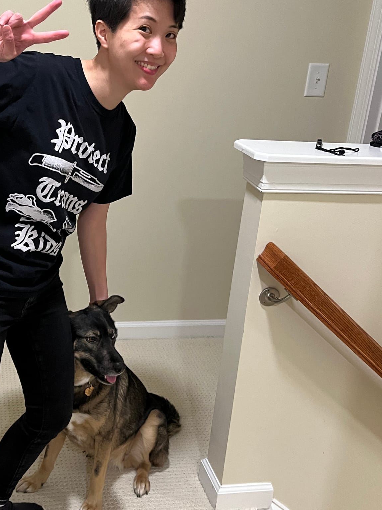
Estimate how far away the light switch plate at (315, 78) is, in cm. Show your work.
Opposite edges: (319, 63), (313, 96)
Actual span ≈ 14.1 cm
Apparent span = √((319 - 313)² + (96 - 63)²) = 34 px
Focal length ≈ 640 px
Depth = focal length · actual span / apparent span = 640 · 14.1 / 34 = 265.4 cm
